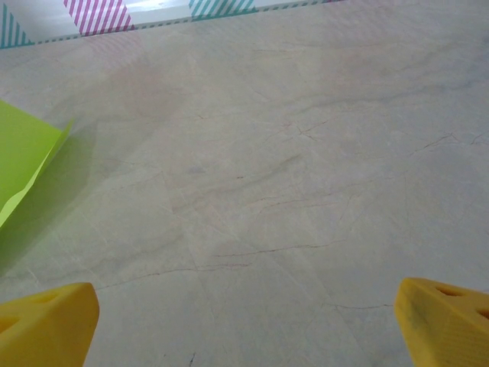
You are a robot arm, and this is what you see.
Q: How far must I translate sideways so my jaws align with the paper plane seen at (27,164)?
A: 17.1 centimeters left
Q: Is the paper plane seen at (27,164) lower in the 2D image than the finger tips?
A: no
